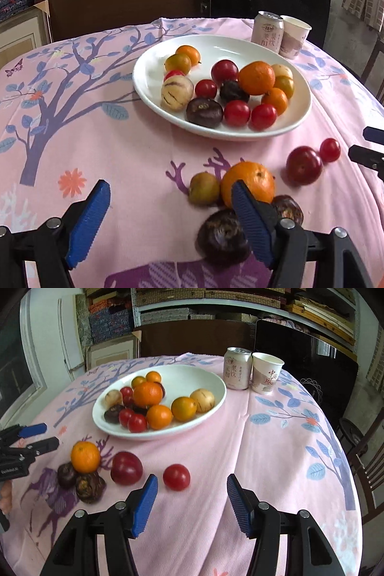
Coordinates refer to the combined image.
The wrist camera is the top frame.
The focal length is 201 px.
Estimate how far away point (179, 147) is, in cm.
21.3
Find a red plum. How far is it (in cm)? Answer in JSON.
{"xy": [303, 165], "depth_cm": 16.0}
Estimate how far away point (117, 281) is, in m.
0.124
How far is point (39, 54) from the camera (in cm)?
39.3
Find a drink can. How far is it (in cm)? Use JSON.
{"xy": [266, 28], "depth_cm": 31.5}
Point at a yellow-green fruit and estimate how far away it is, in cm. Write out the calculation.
Position in the image: (203, 189)
Endpoints: (204, 171), (204, 207)
Apparent span = 207 - 171 = 36 px
Real span ≈ 3.0 cm
Distance from the camera = focal length · real span / apparent span = 201 · 3.0 / 36 = 16.8 cm
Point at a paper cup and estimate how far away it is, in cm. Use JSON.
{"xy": [295, 36], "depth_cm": 32.0}
